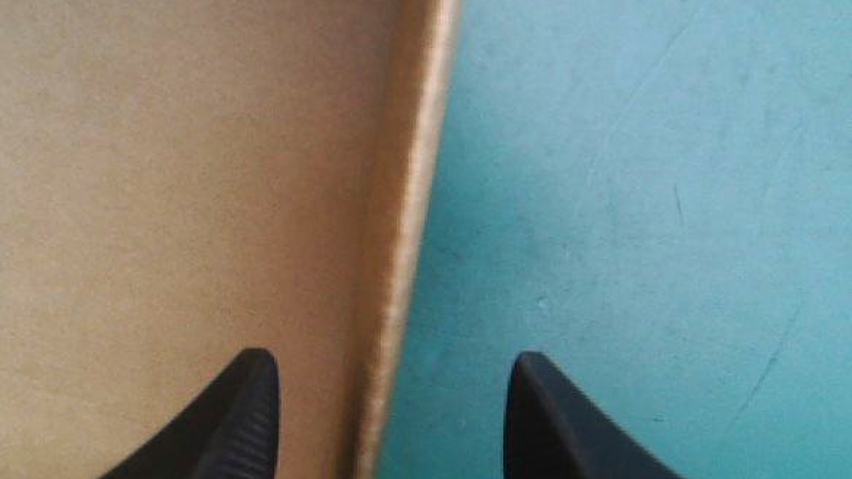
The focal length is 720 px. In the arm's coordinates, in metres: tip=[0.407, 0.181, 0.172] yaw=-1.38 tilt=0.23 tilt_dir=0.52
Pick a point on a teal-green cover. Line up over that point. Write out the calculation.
Teal-green cover: pixel (639, 221)
Going straight down, the gripper lands at: (409, 285)
Offset right in the image ~ 0.062 m
Offset up in the image ~ 0.021 m
Image right, in the arm's axes = (cos(yaw), sin(yaw)) = (cos(-1.38), sin(-1.38)) = (0.190, -0.982)
Image up, in the arm's axes = (-sin(yaw), cos(yaw)) = (0.982, 0.190)
Move = offset right * image right + offset up * image up = 0.062 * (0.190, -0.982) + 0.021 * (0.982, 0.190) = (0.032, -0.057) m
New position = tip + move = (0.407, 0.181) + (0.032, -0.057) = (0.439, 0.124) m
Distance to move = sqrt(0.032**2 + (-0.057)**2) = 0.065 m
Lined up already (within 0.02 m)? 0.065 >= 0.02, so no
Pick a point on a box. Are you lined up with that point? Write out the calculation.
Box: pixel (183, 94)
Going straight down, the gripper lands at: (409, 285)
Offset right in the image ~ -0.063 m
Offset up in the image ~ 0.052 m
Image right, in the arm's axes = (cos(yaw), sin(yaw)) = (cos(-1.38), sin(-1.38)) = (0.190, -0.982)
Image up, in the arm's axes = (-sin(yaw), cos(yaw)) = (0.982, 0.190)
Move = offset right * image right + offset up * image up = -0.063 * (0.190, -0.982) + 0.052 * (0.982, 0.190) = (0.039, 0.072) m
New position = tip + move = (0.407, 0.181) + (0.039, 0.072) = (0.446, 0.253) m
Distance to move = sqrt(0.039**2 + 0.072**2) = 0.082 m
Lined up (within 0.02 m)? 0.082 >= 0.02, so no
